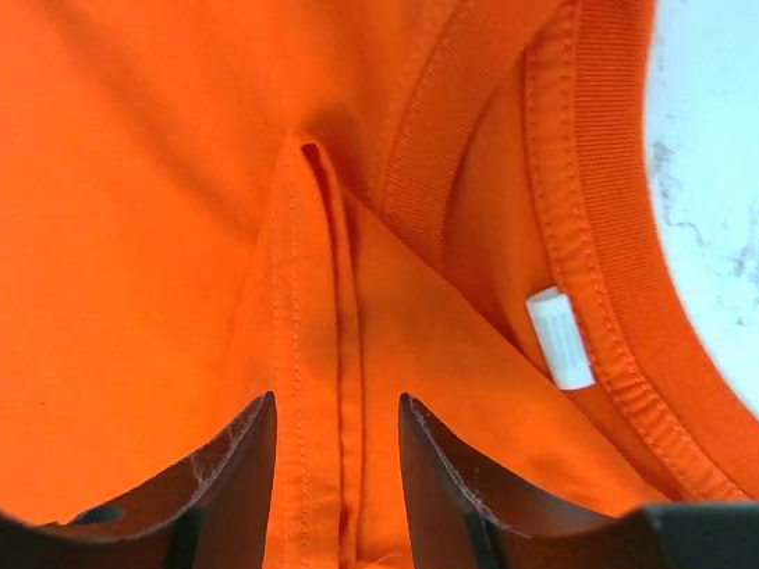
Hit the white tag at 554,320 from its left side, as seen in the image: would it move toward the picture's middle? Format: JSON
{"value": "no"}

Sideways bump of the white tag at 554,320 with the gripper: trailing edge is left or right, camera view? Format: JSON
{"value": "left"}

